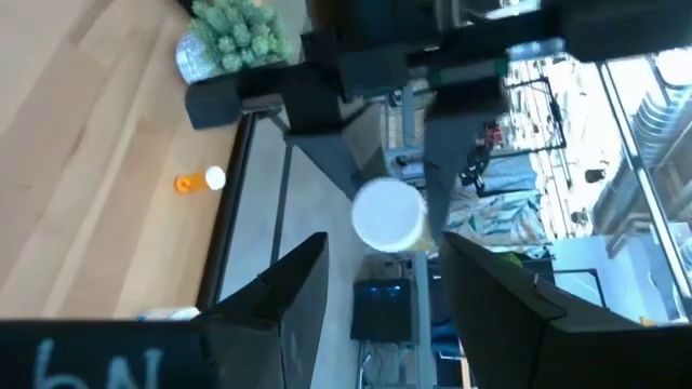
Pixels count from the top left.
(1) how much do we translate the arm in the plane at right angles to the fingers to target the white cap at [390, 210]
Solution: right 0.3 inches, up 0.1 inches
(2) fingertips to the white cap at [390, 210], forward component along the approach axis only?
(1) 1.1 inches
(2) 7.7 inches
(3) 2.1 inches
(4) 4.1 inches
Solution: (1)
